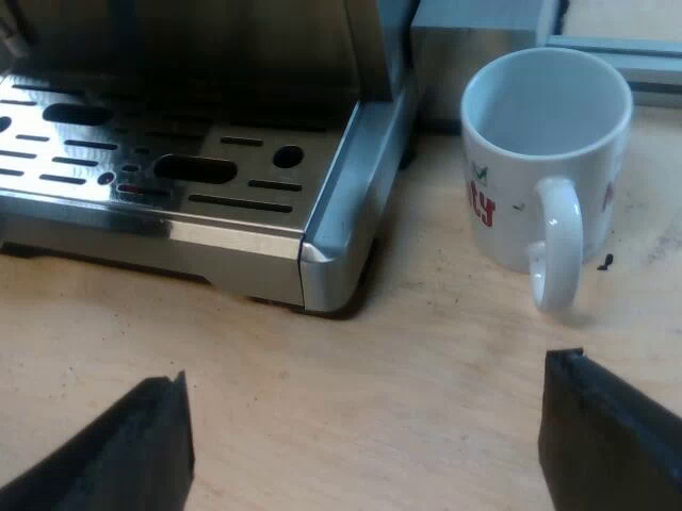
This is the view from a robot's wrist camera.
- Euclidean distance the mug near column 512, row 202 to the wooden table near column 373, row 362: 11.5 cm
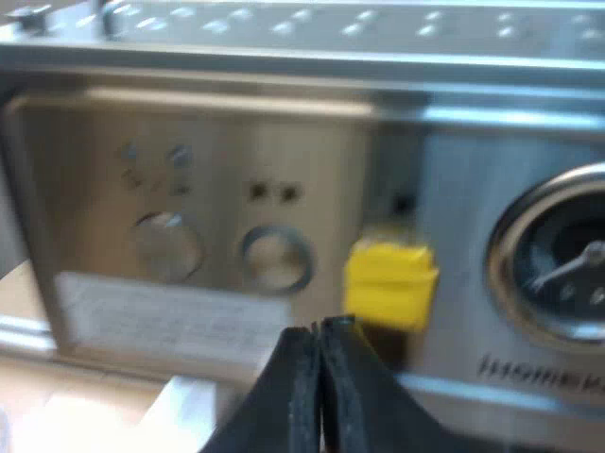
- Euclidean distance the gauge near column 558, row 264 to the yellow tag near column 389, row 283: 3.9 cm
